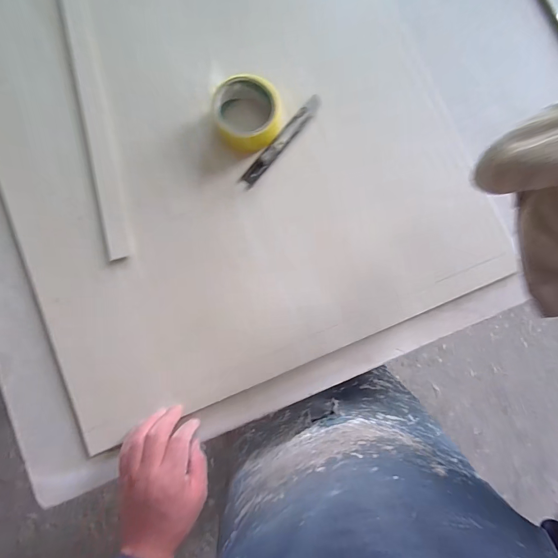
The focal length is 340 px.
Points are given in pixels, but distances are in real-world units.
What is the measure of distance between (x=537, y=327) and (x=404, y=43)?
4.578 feet

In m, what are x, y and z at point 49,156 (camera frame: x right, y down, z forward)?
(-0.319, -0.170, 0.470)

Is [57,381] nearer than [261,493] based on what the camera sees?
No

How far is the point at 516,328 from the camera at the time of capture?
1400mm

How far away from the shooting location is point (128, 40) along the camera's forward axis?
1.604ft

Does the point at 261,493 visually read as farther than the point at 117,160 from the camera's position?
No

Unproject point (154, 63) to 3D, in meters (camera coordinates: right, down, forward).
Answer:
(-0.180, -0.311, 0.490)

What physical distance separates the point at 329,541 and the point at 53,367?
40.8cm

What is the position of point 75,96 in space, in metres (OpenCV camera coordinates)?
(-0.283, -0.254, 0.472)

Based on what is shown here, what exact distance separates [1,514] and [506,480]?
1929 millimetres

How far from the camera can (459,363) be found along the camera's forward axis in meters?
1.359

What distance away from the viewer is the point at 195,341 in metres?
0.464

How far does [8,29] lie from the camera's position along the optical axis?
48.9 centimetres

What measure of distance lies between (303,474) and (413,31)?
2.010ft

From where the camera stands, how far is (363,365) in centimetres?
45.7

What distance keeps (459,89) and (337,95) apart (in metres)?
0.181

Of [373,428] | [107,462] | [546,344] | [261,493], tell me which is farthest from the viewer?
[546,344]

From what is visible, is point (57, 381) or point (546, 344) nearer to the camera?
point (57, 381)

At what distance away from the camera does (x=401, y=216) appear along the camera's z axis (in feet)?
1.589

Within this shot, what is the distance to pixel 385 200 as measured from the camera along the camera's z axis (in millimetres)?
485

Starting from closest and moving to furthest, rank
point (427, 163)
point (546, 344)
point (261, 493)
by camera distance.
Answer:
point (261, 493) < point (427, 163) < point (546, 344)

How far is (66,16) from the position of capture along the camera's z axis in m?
0.486

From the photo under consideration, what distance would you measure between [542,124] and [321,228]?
0.822 ft
